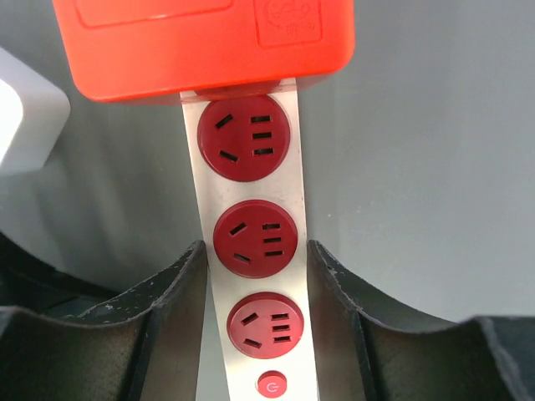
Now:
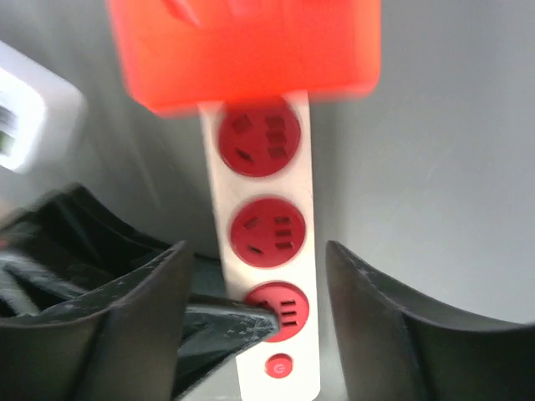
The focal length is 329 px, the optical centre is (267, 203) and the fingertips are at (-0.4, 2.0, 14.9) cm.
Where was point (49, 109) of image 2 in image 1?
[26, 105]
